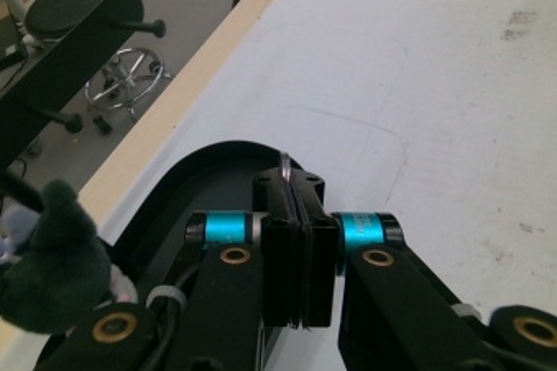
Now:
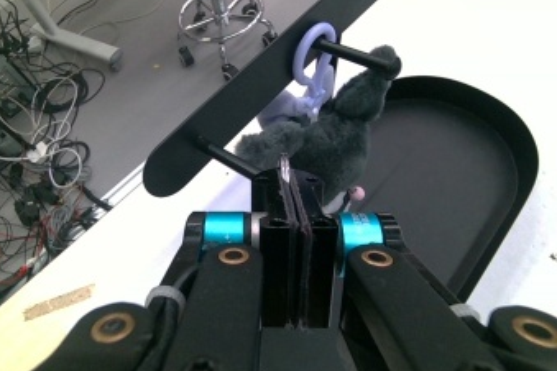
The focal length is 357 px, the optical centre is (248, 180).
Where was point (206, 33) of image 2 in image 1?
[117, 99]
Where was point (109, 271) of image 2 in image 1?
out of view
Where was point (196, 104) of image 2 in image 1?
hidden
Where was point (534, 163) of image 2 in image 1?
hidden
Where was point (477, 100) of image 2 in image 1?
[271, 156]
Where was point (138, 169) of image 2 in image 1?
hidden
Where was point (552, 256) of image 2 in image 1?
hidden
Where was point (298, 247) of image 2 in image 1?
on the gripper
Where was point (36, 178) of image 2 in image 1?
out of view
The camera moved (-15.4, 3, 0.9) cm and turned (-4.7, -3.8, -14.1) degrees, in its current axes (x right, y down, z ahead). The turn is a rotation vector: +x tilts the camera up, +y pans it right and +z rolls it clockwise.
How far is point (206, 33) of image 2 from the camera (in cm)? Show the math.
Same point in image 1: (117, 99)
Lens distortion: small
Corrected for the turn = (117, 99) rotated by (4.7, 3.8, 14.1) degrees = (167, 43)
Shift in x = 167 - 206 = -39 px
Pixels from centre = 167 - 248 = -81 px
Depth = (focal length · move right - pixels from centre · move ahead) / shift = (357 · (-15.4) - (-81) · 0.9) / (-39) = (-5497.8 - (-72.9)) / (-39) = -5424.9 / (-39) = 139.1 cm
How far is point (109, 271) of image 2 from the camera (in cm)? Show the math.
Same point in image 1: out of view, so can't triangulate
Depth by eye ≈ 32.6 cm
